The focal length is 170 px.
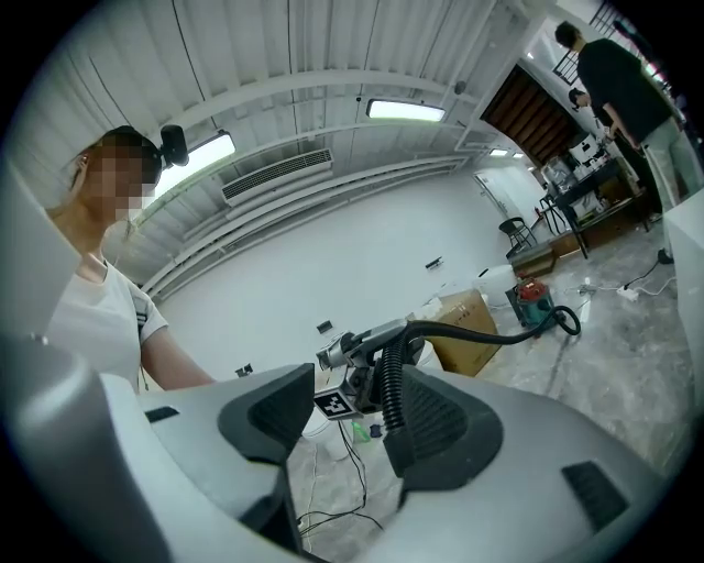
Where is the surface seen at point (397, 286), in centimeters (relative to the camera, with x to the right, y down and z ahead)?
(58.8, 4.0, 221.1)

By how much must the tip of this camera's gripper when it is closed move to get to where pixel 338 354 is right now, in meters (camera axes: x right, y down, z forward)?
(-0.019, 0.065, 0.156)

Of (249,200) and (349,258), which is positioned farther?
(349,258)

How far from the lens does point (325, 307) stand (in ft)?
6.641

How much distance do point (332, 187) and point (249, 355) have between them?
242.2 centimetres

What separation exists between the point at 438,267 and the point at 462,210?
1.532 m

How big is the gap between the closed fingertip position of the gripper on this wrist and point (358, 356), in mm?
164

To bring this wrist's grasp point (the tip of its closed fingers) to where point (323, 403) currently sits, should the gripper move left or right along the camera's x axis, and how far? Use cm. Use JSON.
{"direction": "left", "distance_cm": 3.6}

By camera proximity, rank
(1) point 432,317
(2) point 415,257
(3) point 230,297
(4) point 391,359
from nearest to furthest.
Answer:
(4) point 391,359, (1) point 432,317, (3) point 230,297, (2) point 415,257

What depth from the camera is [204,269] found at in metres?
1.813

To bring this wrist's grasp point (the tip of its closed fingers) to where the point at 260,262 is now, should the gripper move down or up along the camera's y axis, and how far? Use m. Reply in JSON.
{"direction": "up", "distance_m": 0.337}

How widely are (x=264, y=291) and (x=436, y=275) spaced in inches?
94.45

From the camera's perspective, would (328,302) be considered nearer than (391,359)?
No

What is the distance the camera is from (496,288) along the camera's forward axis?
1.934 meters

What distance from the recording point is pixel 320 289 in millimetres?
2070

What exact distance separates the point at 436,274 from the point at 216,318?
312.3 cm

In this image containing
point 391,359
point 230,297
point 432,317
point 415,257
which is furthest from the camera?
point 415,257

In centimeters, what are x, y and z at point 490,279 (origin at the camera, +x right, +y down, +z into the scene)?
(192.6, -5.2, 197.9)

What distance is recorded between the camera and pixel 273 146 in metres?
1.326

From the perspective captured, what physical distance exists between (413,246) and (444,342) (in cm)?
156.7

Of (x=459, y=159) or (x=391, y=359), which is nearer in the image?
(x=391, y=359)

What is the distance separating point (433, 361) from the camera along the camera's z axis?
1.199 metres

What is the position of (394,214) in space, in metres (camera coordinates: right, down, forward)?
(0.641, -1.096, 2.509)

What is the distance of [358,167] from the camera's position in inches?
90.67

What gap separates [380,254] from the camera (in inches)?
90.39

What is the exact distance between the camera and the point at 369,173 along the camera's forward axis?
205.0cm

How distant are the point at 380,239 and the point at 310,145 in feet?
4.980
